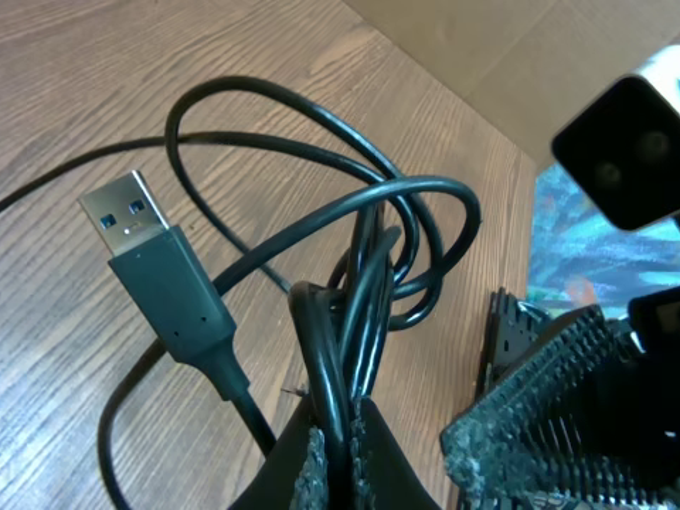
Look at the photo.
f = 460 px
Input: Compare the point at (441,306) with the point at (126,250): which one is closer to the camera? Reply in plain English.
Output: The point at (126,250), it seems.
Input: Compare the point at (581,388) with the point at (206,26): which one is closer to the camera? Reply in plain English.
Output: The point at (581,388), it seems.
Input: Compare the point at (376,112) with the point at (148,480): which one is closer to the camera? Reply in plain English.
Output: The point at (148,480), it seems.
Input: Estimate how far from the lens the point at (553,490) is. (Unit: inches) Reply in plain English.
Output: About 5.0 inches from the camera.
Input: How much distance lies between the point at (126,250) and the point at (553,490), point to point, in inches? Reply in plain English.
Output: Looks like 5.0 inches.
